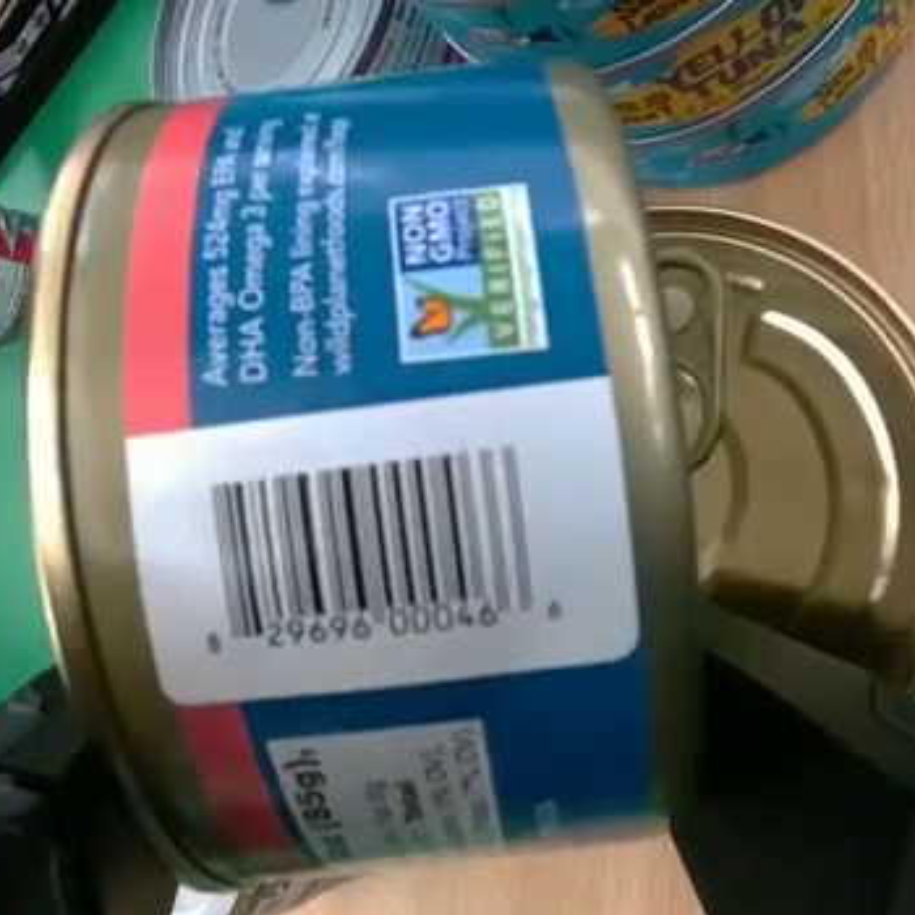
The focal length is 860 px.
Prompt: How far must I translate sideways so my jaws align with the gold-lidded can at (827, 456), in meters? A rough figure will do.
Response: Just about 0.05 m right.

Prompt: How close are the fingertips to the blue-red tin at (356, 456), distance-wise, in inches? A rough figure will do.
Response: Around 2 in to the blue-red tin at (356, 456).

